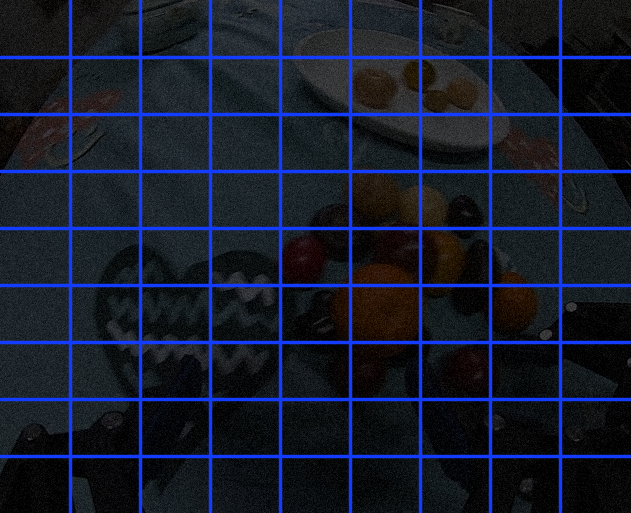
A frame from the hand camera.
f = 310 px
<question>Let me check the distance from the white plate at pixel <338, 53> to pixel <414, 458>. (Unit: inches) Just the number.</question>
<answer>16.6</answer>
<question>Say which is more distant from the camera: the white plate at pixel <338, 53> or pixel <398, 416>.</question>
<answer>white plate at pixel <338, 53></answer>
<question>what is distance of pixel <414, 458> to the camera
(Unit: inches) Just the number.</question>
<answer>5.9</answer>
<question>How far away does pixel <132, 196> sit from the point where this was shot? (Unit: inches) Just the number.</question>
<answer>8.3</answer>
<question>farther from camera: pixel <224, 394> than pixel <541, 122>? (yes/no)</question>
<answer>no</answer>
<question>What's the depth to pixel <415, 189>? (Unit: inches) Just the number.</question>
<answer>8.4</answer>
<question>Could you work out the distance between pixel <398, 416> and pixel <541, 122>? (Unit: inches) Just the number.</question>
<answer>18.7</answer>
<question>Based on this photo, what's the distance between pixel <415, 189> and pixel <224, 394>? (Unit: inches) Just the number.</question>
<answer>7.3</answer>
